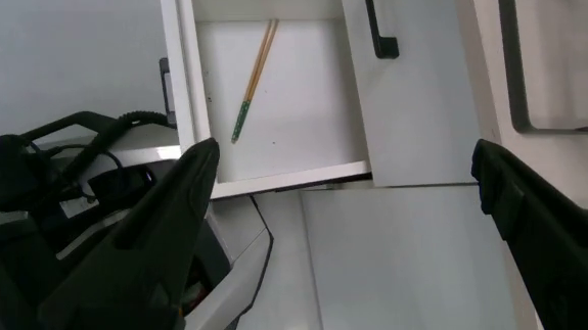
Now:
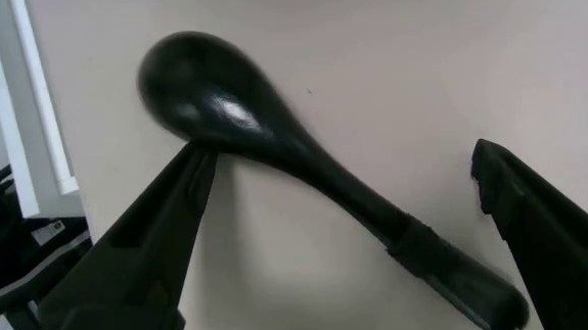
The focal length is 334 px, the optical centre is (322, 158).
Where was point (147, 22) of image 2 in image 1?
[561, 183]
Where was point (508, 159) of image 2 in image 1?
on the gripper
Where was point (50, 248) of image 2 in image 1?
[79, 223]
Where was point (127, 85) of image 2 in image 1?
hidden
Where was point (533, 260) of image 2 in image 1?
on the gripper
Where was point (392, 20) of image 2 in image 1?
out of view
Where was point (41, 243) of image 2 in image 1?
[69, 216]
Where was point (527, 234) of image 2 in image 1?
on the gripper
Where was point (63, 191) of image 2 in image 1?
[213, 196]
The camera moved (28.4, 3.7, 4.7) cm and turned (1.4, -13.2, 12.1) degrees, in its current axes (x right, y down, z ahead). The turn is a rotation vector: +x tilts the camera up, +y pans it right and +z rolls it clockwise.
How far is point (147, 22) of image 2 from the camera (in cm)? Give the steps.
In image 1: (561, 183)
Lens distortion: small
With the camera's turn undone = (561, 183) rotated by (-1.4, 13.2, -12.1) degrees = (704, 126)
Disparity in x = 704 - 147 = 557 px
Pixels from centre = 704 - 322 = 382 px
Depth = (focal length × move right - pixels from centre × move ahead) / disparity = (334 × 28.4 - 382 × 4.7) / 557 = (9485.6 - 1795.4) / 557 = 7690.2 / 557 = 13.8 cm
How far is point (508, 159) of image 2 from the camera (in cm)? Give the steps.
In image 1: it moves with the camera, so can't triangulate
Depth ≈ 10.3 cm
